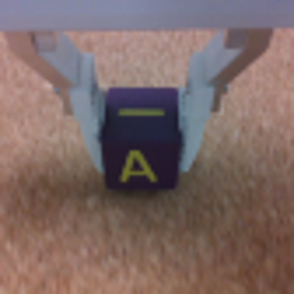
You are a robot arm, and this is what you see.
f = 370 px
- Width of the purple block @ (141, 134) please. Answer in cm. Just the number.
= 3.4
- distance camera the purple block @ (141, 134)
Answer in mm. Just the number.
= 161
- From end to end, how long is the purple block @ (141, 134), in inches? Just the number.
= 1.9
